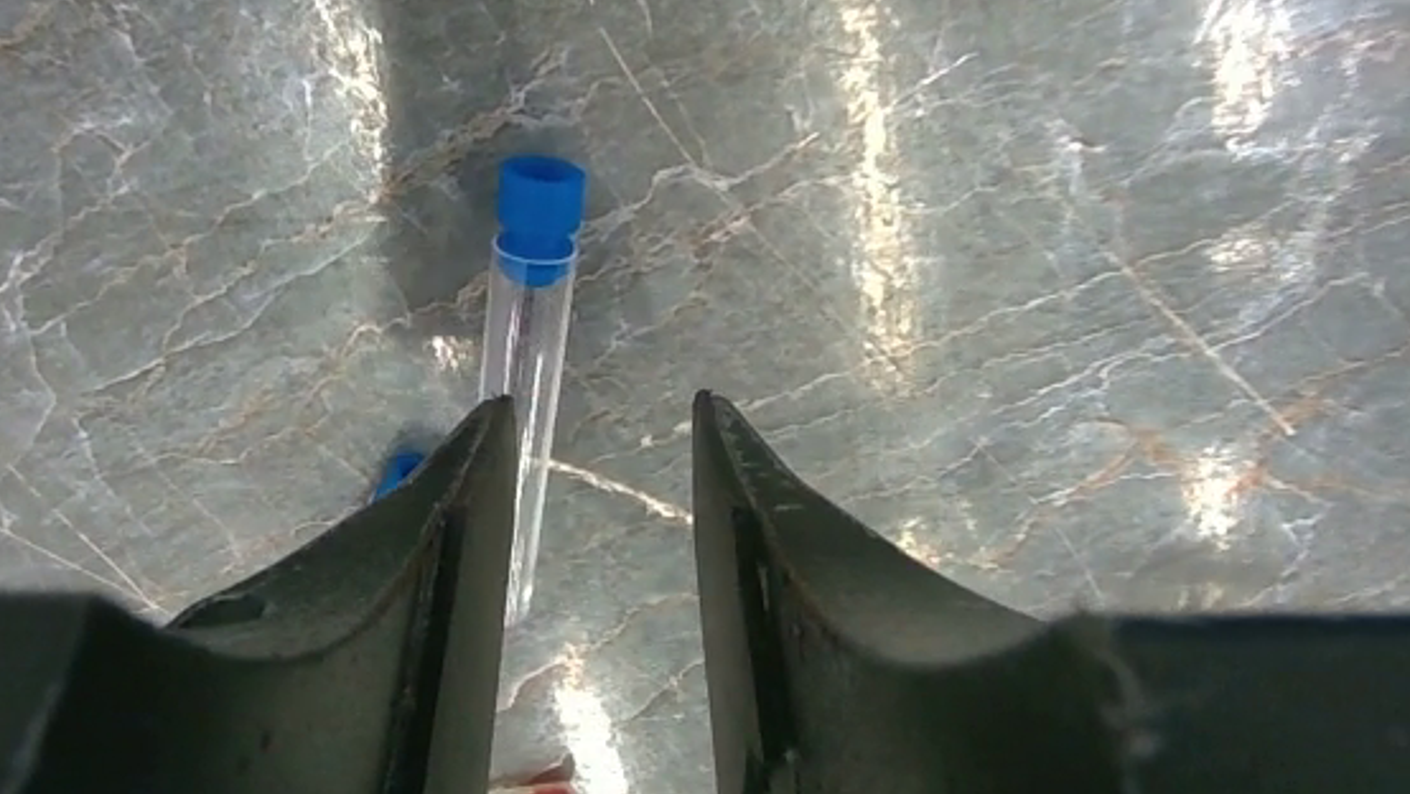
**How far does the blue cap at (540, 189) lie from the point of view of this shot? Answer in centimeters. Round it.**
It's roughly 14 centimeters from the lens.

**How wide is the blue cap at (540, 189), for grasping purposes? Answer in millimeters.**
I'd estimate 12 millimeters.

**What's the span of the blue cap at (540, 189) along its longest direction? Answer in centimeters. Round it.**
About 2 centimeters, I think.

